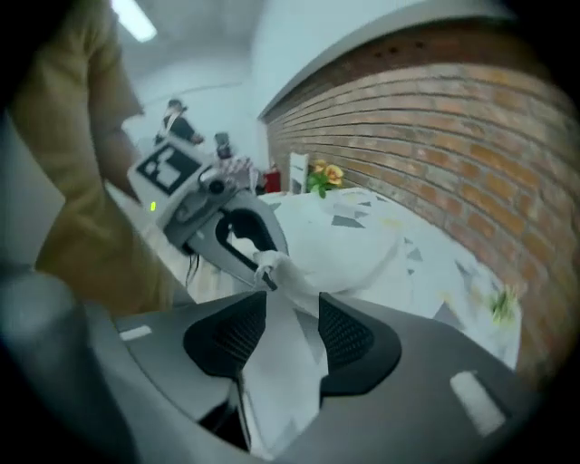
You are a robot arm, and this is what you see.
Checking point (254,172) against point (175,188), the farther from the camera turns out to be point (254,172).
Between point (372,300) and point (364,166), the one closer to the camera is point (372,300).
Seen from the camera, point (198,162) lies at a depth of 11.4 centimeters.
The z-distance from the camera to point (371,290) is 19.5 centimeters.
Point (191,147) has a depth from the camera of 11.2 centimeters.
distance from point (371,290) to point (372,300) is roughly 1.8 centimeters
